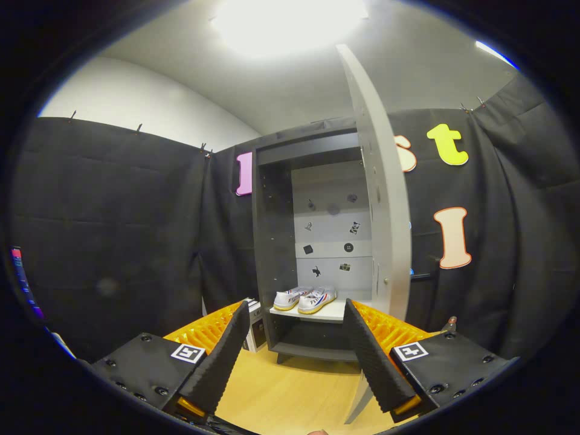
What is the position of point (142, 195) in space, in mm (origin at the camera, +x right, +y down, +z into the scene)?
(-789, -144, 836)

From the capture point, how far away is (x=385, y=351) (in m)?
0.068

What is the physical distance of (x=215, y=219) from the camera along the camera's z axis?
1119 millimetres

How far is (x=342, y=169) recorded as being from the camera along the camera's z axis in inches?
30.90

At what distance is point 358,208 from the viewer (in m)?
0.744

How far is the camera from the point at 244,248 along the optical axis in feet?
3.453

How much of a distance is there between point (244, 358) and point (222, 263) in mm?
629

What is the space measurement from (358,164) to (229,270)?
92.3 cm

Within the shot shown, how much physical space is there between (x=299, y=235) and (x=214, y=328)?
2.405ft

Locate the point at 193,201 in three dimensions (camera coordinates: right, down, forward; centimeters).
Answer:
(-61.3, -12.0, 114.5)

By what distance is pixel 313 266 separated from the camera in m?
0.784

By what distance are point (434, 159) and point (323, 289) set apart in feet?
2.513

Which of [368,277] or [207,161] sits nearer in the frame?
[368,277]

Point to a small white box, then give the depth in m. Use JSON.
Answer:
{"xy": [255, 332], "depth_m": 0.693}

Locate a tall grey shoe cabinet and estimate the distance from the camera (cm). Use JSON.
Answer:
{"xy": [274, 241], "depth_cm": 67.8}

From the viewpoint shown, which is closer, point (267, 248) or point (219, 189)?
point (267, 248)

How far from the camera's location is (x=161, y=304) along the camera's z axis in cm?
79.0

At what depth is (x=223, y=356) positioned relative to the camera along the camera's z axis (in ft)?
0.245

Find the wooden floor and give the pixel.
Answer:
[295, 393]

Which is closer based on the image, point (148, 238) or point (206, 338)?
point (206, 338)
